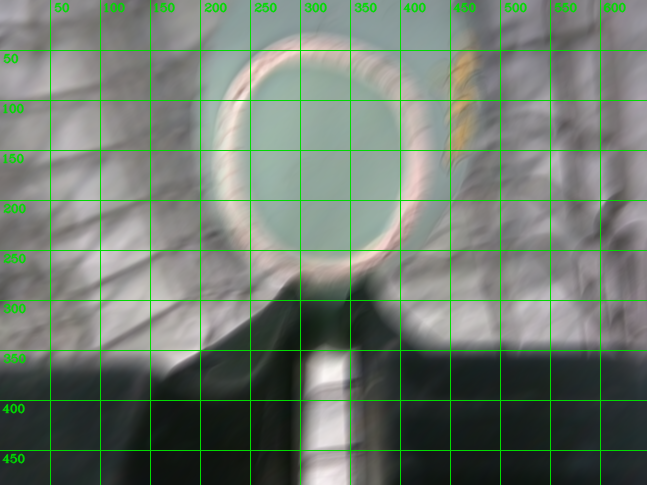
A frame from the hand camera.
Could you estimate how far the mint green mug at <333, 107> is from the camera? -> 9 cm
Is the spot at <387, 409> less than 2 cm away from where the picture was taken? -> No
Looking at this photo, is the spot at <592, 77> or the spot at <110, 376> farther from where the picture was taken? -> The spot at <592, 77>
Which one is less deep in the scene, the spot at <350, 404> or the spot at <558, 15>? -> The spot at <350, 404>
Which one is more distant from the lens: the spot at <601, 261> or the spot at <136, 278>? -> The spot at <136, 278>
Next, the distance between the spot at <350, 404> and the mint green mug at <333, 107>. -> 6 cm
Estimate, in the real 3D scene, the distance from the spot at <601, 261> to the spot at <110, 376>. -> 24 cm
